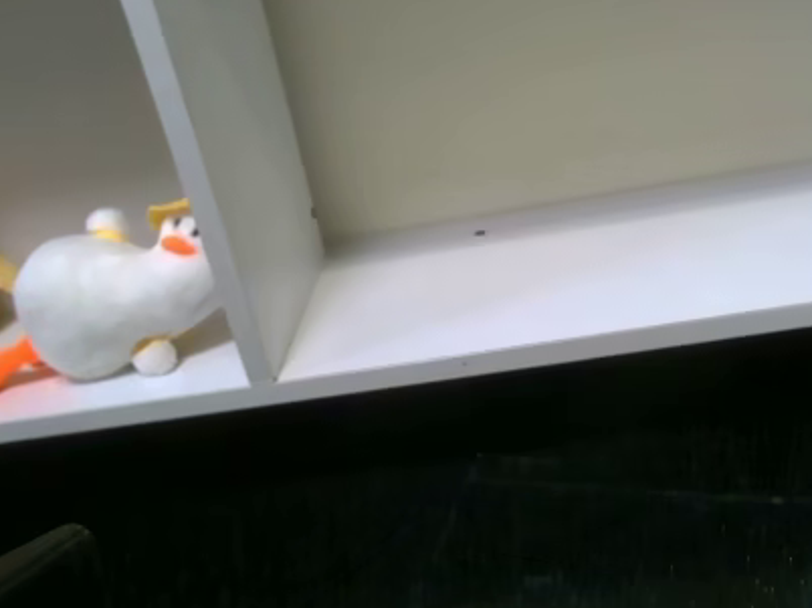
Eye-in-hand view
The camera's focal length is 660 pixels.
**Seen from my wrist camera, is the white divider at 192,11 above or below my line, and how far?**
6.8 cm up.

**which way to nudge the arm for the white divider at 192,11, left or right**
Left.

**What advance is still needed to bring the fingertips level with the white divider at 192,11?**
24.3 cm.

